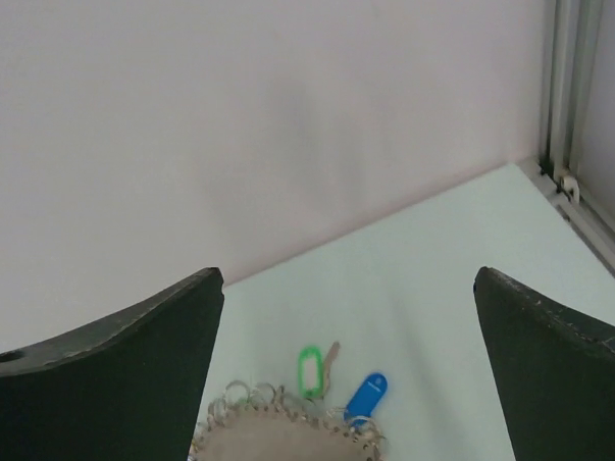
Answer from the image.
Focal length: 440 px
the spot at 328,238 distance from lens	50 centimetres
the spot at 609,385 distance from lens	7 centimetres
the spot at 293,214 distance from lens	46 centimetres
